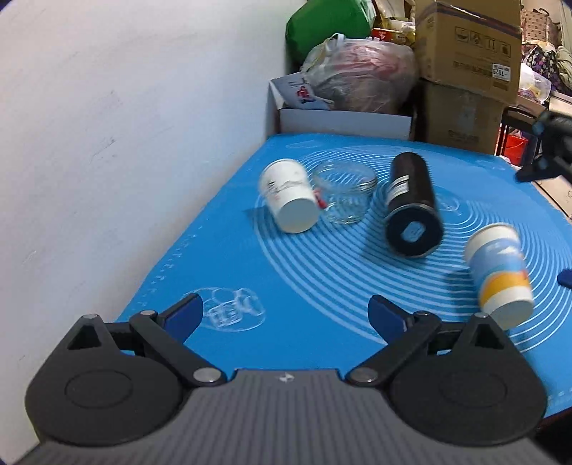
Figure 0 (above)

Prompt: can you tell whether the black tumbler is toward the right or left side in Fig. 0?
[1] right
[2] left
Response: 1

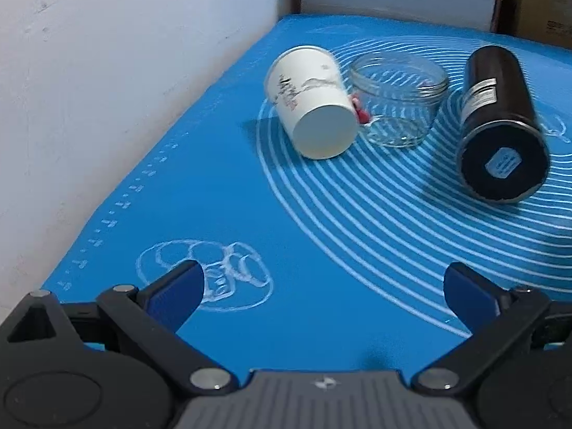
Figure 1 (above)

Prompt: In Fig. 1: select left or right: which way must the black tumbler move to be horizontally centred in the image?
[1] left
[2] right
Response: 1

